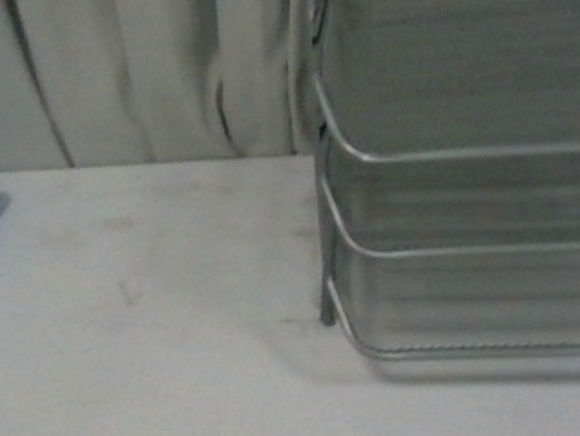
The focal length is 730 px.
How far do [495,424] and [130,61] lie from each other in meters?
0.456

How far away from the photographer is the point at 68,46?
685mm

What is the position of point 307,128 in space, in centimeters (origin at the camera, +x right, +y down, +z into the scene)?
(1.5, -8.4, 72.0)

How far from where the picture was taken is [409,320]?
0.511 metres

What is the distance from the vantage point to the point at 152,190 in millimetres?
713

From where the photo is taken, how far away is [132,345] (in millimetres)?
516

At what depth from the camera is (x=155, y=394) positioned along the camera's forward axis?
1.541 feet

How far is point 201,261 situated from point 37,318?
140 mm

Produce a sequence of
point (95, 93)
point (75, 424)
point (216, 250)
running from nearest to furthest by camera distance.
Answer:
1. point (75, 424)
2. point (216, 250)
3. point (95, 93)

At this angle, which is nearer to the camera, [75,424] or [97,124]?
[75,424]

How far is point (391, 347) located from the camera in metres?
0.488

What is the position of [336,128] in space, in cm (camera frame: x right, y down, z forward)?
(2.3, -4.5, 38.3)

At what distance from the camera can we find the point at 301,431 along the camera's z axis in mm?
433

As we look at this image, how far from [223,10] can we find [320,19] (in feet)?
0.659

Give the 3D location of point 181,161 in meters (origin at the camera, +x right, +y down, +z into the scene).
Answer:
(-0.113, -0.057, 0.755)

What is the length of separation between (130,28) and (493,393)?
1.445ft

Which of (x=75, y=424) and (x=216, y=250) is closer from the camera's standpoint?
(x=75, y=424)

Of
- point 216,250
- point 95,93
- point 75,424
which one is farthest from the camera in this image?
point 95,93

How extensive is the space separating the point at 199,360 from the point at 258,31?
0.304 metres

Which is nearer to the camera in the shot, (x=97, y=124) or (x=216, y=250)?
(x=216, y=250)

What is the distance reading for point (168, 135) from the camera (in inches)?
28.74

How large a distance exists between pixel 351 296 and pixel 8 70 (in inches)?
16.05

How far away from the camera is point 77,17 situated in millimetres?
671
